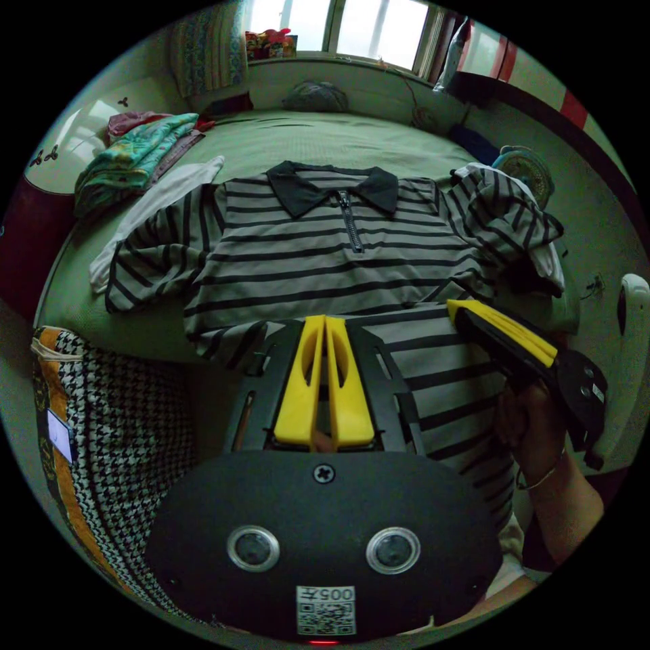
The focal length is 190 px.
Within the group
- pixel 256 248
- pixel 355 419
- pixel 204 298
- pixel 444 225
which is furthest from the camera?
pixel 444 225

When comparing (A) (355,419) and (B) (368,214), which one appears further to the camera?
(B) (368,214)

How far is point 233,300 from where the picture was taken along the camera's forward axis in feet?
0.706

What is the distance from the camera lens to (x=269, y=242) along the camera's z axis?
240 mm

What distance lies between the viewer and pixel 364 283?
226 mm

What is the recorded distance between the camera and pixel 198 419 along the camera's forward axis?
18.20 inches

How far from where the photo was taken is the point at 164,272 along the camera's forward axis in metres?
0.202

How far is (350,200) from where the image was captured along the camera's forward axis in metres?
0.273

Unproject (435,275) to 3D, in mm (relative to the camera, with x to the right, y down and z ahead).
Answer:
(154, -79, 239)

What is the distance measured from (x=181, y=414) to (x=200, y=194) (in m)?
0.533

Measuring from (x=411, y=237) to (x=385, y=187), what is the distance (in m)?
0.124

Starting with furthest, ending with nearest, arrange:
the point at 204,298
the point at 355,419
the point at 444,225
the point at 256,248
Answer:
the point at 444,225, the point at 256,248, the point at 204,298, the point at 355,419

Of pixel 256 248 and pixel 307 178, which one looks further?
pixel 307 178

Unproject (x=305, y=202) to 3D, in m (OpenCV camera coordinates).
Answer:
(-0.034, -0.204, 0.262)

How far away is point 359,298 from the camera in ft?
0.743

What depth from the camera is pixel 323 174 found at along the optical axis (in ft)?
0.962

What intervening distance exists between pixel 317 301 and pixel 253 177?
259 millimetres

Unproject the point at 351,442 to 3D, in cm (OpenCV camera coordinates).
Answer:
(0.9, 4.1, 6.1)

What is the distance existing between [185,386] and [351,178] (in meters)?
0.673

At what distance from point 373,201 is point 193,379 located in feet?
2.027

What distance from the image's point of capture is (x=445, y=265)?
0.245 metres

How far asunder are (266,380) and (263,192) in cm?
31.7

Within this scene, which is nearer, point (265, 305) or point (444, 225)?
point (265, 305)
